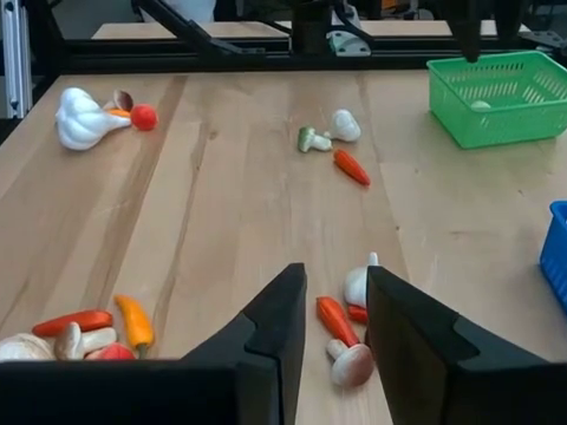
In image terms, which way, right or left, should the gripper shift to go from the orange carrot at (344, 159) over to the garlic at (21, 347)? Left
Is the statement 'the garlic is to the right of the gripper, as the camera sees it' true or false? False
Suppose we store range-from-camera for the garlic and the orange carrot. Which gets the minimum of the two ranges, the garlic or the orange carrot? The garlic
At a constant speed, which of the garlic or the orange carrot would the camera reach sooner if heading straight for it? The garlic
